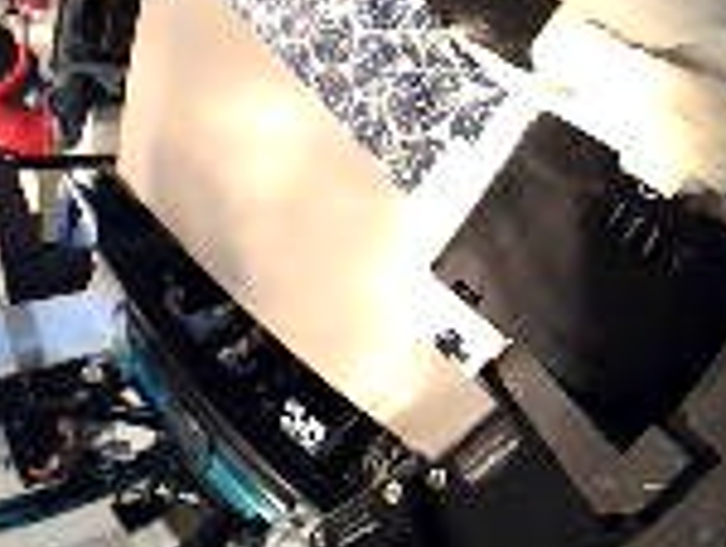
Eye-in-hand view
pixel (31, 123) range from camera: 1268 millimetres
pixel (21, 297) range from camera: 543 millimetres
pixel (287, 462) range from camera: 368 millimetres
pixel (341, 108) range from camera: 231 millimetres
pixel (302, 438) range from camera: 386 millimetres
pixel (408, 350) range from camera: 284 millimetres
